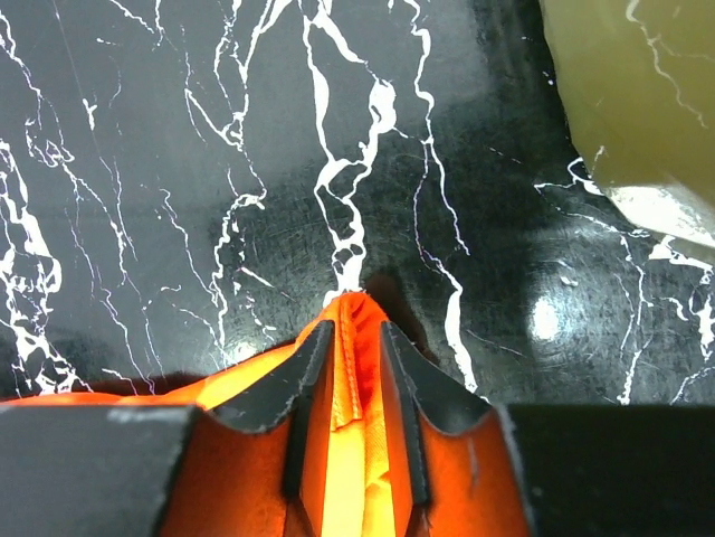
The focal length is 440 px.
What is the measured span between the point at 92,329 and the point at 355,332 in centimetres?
17.5

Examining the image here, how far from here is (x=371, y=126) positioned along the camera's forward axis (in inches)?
7.18

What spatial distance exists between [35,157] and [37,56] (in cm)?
5.3

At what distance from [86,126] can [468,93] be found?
198mm

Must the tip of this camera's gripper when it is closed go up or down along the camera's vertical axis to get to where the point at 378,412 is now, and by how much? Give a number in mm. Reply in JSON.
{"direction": "down", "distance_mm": 33}

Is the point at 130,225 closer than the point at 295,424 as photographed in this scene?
No

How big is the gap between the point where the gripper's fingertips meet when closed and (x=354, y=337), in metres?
0.02

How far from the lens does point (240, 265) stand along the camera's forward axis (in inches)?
8.37

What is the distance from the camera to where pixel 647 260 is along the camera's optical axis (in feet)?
0.52

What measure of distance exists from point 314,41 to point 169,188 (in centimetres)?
10.1

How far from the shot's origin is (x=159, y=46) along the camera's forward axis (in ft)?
0.69

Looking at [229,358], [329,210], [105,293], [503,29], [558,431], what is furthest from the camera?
[105,293]

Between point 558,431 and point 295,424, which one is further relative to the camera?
point 295,424

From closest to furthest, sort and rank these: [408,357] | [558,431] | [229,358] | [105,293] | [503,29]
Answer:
[558,431] < [408,357] < [503,29] < [229,358] < [105,293]

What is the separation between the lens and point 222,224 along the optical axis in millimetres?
212

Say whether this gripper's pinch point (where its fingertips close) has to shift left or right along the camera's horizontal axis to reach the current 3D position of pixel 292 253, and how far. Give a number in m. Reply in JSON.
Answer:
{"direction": "left", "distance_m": 0.031}

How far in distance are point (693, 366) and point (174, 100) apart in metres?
0.25

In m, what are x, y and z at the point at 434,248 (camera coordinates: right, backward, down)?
(0.030, -0.182, -0.010)

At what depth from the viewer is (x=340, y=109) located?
18.5 centimetres

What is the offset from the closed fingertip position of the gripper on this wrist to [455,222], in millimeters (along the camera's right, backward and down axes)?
(40, -28, -40)

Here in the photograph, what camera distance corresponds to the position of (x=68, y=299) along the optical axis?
0.830 feet

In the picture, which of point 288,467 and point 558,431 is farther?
point 288,467

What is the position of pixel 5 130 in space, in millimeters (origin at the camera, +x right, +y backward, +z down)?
(-205, -249, -82)

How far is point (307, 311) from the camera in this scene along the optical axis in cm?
20.5

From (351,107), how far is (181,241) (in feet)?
0.36

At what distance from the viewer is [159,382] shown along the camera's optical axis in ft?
0.79

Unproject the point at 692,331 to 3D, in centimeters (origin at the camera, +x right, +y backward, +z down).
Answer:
(12.0, -15.7, 2.1)
